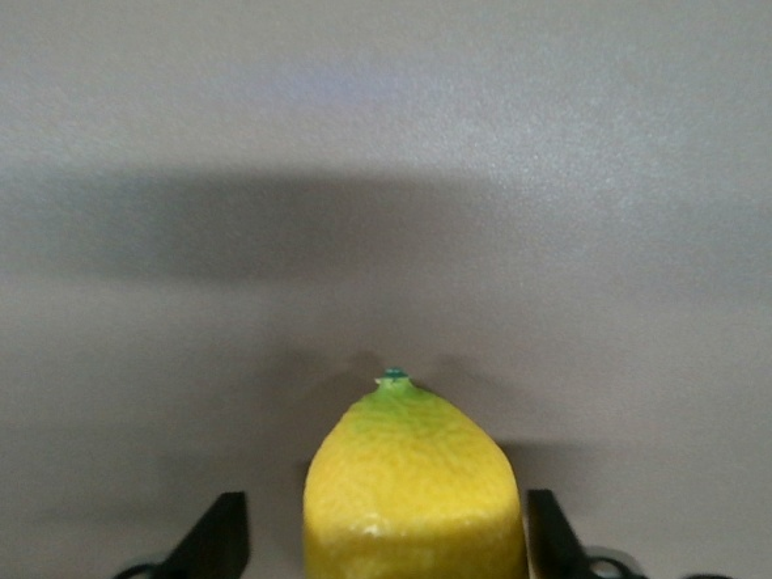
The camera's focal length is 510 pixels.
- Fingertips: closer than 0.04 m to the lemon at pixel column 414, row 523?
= No
